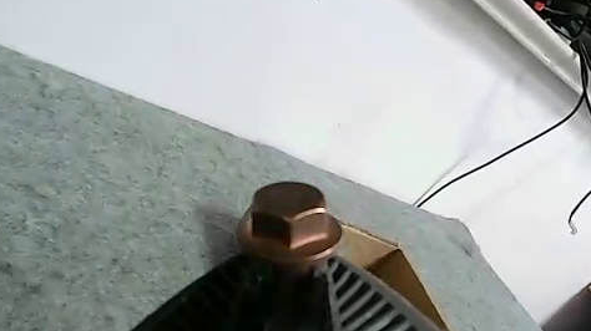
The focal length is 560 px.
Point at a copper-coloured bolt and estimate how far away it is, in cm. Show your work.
Pixel: (287, 227)
Edge pixels: (249, 207), (338, 241)
Apparent span = sqrt((338 - 249)^2 + (241 - 207)^2) = 95 px
Real span ≈ 2.1 cm
Distance = focal length * real span / apparent span = 560 * 2.1 / 95 = 12.4 cm
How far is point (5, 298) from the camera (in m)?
0.26
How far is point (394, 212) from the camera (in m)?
0.71
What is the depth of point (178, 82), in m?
0.52
